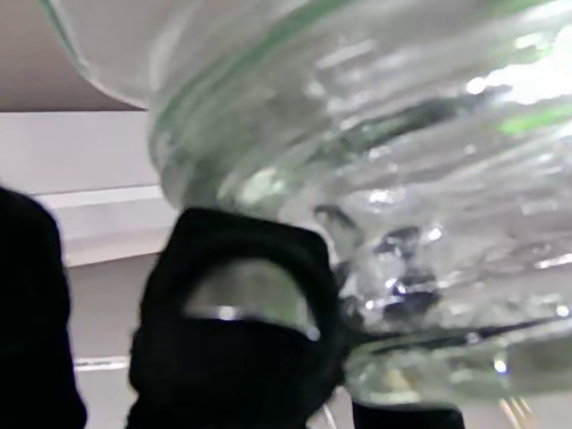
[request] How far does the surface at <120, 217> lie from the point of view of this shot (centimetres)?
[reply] 37.5 centimetres
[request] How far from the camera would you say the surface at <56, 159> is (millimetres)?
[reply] 372 millimetres
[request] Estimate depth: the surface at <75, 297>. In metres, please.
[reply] 0.336 metres
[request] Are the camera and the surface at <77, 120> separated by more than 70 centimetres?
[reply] no
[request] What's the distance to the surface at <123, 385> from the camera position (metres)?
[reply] 0.326 metres
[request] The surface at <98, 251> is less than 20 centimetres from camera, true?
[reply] no
